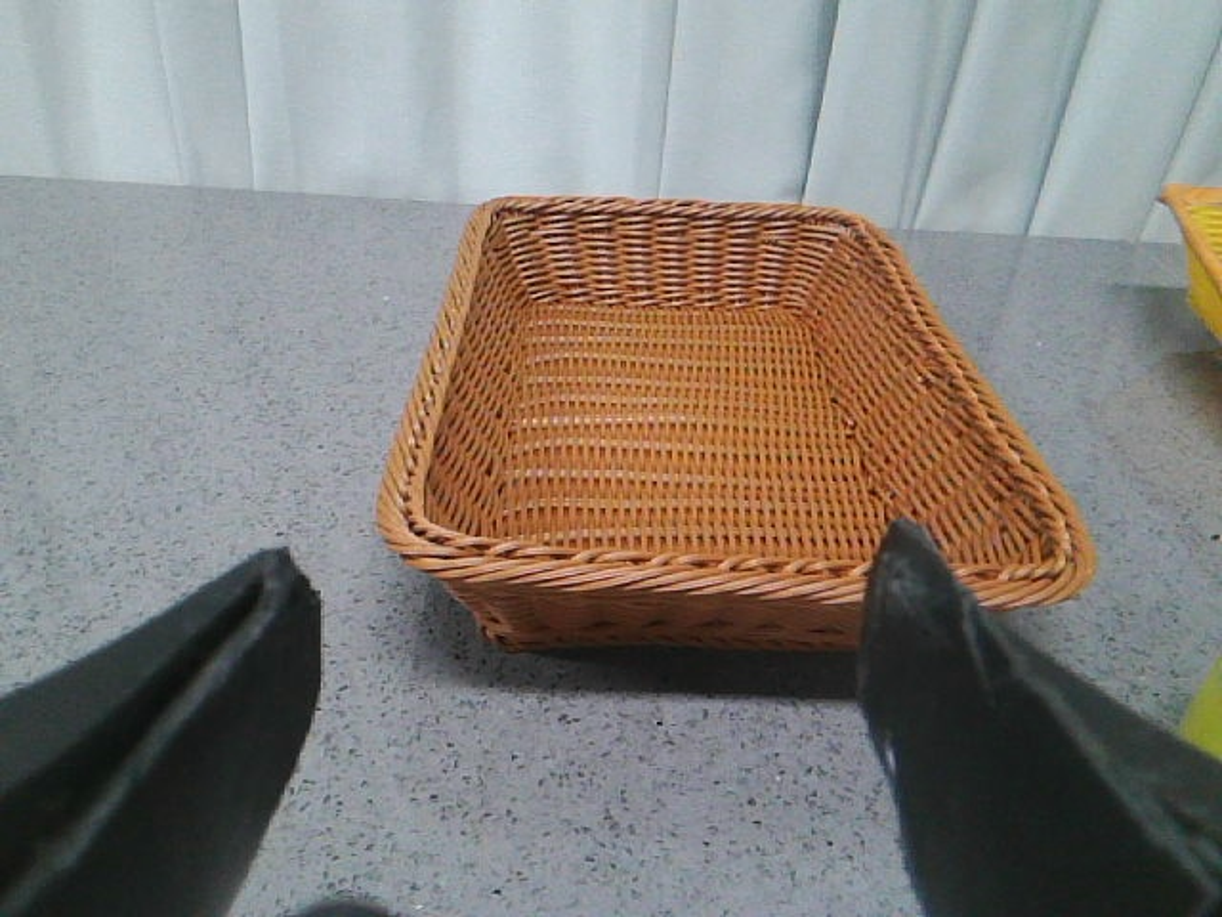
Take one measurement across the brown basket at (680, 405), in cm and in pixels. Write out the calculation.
Actual size ≈ 24.2 cm
Opposite edges: (401, 424), (1016, 424)
Size in pixels = 1016 − 401 = 615 px
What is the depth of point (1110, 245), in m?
0.753
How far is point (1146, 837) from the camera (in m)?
0.066
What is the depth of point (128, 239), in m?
0.640
